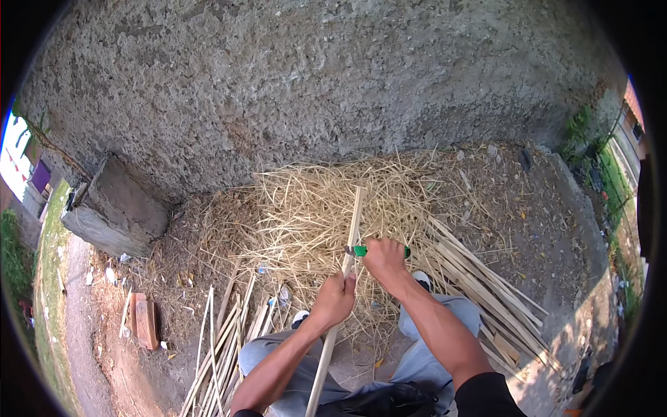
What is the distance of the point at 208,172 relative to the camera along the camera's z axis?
931 mm

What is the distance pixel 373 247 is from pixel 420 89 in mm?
714

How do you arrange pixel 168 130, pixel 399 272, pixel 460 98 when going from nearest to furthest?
pixel 399 272 → pixel 168 130 → pixel 460 98

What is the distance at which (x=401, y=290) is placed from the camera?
1.221 ft

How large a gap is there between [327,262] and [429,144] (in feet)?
2.637

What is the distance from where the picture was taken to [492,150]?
1.001 m

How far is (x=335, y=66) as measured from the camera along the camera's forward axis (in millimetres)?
609

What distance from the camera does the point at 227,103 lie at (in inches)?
25.60

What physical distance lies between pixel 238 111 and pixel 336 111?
0.384m

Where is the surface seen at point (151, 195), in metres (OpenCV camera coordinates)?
(-0.967, -0.074, 0.895)

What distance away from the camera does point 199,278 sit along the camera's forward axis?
0.890m

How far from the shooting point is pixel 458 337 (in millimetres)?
278

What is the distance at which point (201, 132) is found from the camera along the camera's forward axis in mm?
730

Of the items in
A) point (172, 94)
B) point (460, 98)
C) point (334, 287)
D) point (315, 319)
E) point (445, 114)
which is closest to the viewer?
point (315, 319)

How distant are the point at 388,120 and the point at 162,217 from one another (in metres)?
1.292

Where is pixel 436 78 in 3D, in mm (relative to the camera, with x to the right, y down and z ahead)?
(452, -535, 679)

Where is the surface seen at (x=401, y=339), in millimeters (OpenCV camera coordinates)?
(302, 528, 715)

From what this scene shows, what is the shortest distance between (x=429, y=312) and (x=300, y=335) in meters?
0.229

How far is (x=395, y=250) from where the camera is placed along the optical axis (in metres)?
0.413

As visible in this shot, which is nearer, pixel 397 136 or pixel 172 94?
pixel 172 94

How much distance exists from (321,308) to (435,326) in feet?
0.678

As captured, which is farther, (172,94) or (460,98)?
(460,98)

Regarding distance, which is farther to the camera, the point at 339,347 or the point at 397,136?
the point at 397,136
